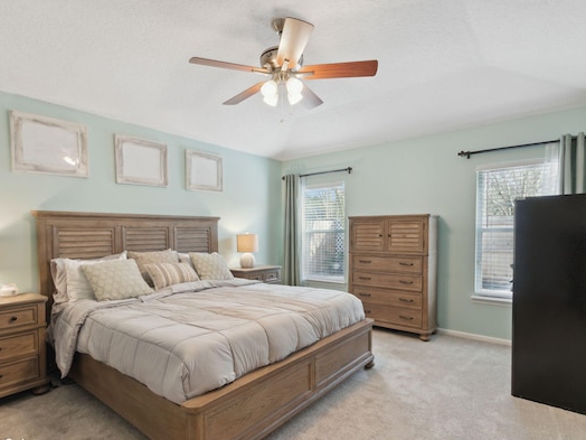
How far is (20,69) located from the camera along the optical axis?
274 centimetres

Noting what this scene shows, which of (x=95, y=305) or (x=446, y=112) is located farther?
(x=446, y=112)

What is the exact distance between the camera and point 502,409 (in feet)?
8.29

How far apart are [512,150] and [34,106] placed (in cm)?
512

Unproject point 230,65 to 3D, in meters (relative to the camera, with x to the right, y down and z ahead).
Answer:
(-0.46, -1.11, 2.36)

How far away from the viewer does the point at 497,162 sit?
4.01m

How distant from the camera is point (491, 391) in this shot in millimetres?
2801

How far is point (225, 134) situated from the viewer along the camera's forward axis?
15.2 ft

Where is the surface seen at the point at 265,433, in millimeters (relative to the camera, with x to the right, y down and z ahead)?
(-177, 1333, 2004)

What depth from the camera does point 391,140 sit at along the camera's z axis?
4.77 m

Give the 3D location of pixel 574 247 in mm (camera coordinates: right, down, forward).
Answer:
(2009, 204, 2484)

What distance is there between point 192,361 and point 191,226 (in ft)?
9.48

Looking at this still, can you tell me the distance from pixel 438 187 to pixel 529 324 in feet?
7.05

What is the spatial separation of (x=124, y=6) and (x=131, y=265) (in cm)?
214

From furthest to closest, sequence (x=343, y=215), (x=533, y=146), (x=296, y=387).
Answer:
(x=343, y=215) → (x=533, y=146) → (x=296, y=387)

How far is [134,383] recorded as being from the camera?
199 centimetres

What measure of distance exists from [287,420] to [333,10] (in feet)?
9.67

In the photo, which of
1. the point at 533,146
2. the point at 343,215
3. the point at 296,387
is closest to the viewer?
the point at 296,387

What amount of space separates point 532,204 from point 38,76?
14.1 ft

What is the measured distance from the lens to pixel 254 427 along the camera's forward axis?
77.0 inches

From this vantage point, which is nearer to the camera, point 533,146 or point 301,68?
point 301,68

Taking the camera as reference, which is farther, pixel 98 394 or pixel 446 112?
pixel 446 112

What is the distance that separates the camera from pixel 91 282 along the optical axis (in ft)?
9.11
